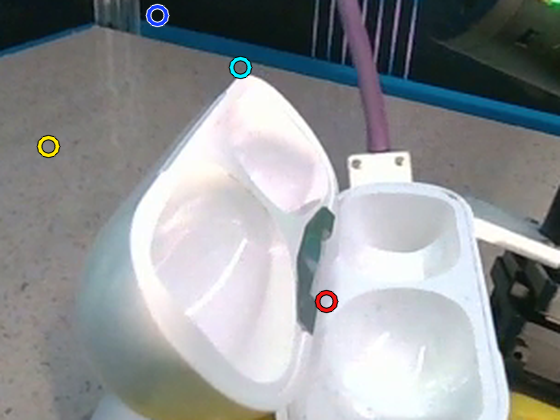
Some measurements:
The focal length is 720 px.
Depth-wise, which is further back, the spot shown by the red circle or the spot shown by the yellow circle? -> spot shown by the yellow circle
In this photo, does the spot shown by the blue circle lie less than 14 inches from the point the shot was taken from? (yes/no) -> No
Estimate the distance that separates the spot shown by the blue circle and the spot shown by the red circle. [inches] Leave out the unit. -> 33.5
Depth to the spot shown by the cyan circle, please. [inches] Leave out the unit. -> 29.1
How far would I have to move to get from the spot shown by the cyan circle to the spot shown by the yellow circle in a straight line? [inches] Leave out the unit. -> 9.5
